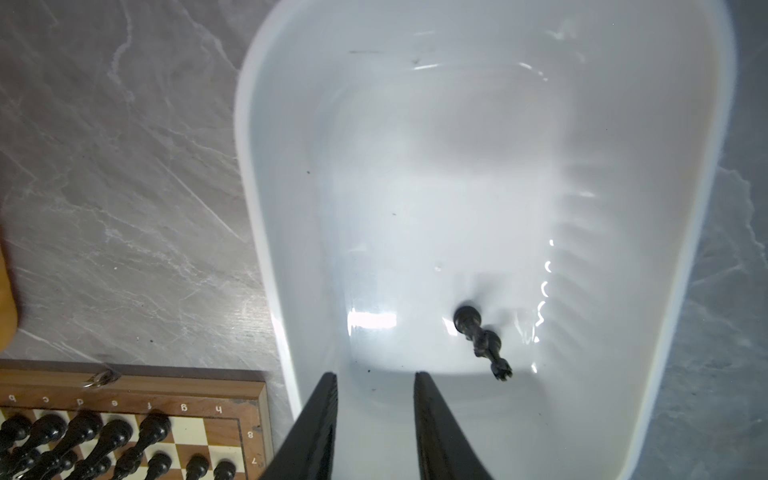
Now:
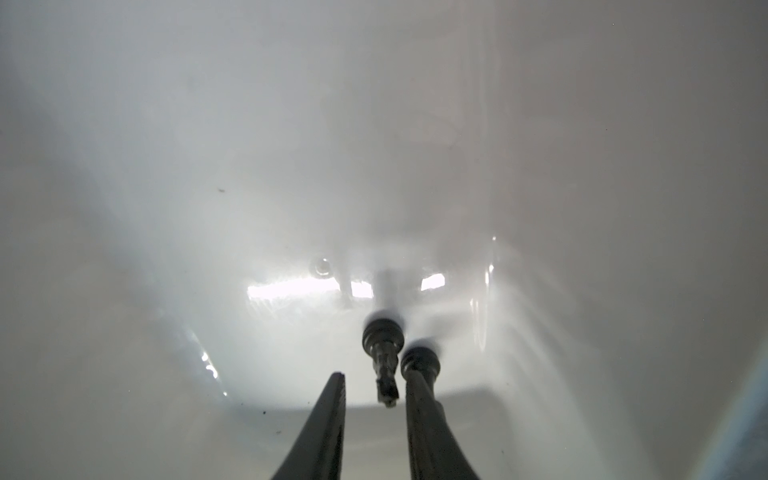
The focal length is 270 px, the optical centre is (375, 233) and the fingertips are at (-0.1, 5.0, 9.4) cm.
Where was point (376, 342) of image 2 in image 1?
[464, 320]
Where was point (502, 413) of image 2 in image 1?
[539, 386]
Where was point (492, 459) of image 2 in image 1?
[532, 418]
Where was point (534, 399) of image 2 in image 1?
[568, 375]
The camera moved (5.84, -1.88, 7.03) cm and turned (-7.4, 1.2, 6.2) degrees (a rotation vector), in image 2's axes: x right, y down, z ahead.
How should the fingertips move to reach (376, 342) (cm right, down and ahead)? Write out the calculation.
Match in image 1: (464, 320)
Lens distortion: small
With the camera's turn undone = (464, 320) rotated by (7.4, -1.2, -6.2) degrees = (462, 273)
Shift in x = 462 − 376 = 86 px
Pixels from centre = 462 − 375 = 87 px
Depth = (focal length × move right − pixels from centre × move ahead) ÷ shift = (270 × 5.84 − 87 × 7.03) ÷ 86 = (1576.8 − 611.61) ÷ 86 = 965.19 ÷ 86 = 11.2 cm
Right of the camera ≈ 0.0 cm
Down from the camera ≈ 4.3 cm
From the fingertips = (right, down, depth) − fingertips = (0.0, 4.3, 11.2) − (-0.1, 5.0, 9.4) = (0.1, -0.7, 1.8) cm
Between the fingers? no
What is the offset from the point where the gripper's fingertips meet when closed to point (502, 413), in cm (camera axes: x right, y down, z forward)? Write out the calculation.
Match in image 1: (539, 386)
Lens distortion: small
With the camera's turn undone = (539, 386) rotated by (7.4, -1.2, -6.2) degrees = (535, 325)
Shift in y = 325 − 413 = -88 px
Pixels from centre = 325 − 233 = 92 px
Depth = (focal length × move down − pixels from centre × move ahead) ÷ shift = (270 × (-1.88) − 92 × 7.03) ÷ (-88) = (-507.6 − 646.76) ÷ (-88) = -1154.36 ÷ (-88) = 13.1 cm
Right of the camera ≈ 6.2 cm
Down from the camera ≈ 8.2 cm
From the fingertips = (right, down, depth) − fingertips = (6.2, 8.2, 13.1) − (-0.1, 5.0, 9.4) = (6.3, 3.2, 3.7) cm
Between the fingers? no
